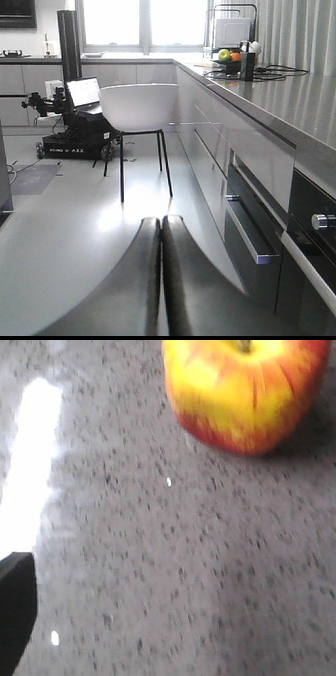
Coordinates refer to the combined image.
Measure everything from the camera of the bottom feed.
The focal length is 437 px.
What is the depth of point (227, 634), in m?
0.196
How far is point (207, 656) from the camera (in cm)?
19.4
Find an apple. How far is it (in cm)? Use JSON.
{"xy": [249, 361], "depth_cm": 15.6}
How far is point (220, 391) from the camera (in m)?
0.153
